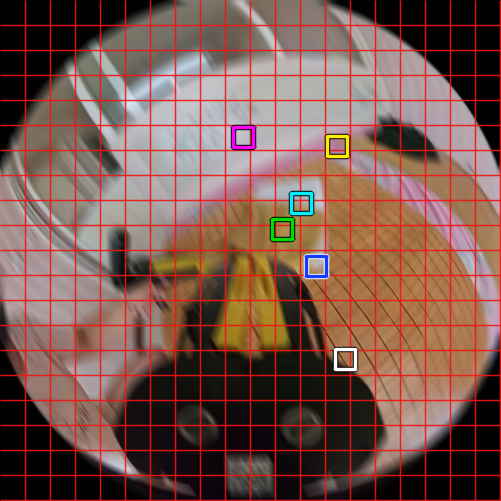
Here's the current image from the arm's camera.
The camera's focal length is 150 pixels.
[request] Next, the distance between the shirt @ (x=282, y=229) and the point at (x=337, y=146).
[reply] 68 cm
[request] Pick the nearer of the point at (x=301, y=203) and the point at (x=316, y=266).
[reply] The point at (x=316, y=266)
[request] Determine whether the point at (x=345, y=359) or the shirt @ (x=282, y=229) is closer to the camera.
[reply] The point at (x=345, y=359)
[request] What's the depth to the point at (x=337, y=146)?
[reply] 58 cm
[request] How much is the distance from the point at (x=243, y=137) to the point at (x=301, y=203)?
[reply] 47 cm
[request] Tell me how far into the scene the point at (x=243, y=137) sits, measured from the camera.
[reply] 57 cm
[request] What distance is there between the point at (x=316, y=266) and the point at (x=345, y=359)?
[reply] 20 cm
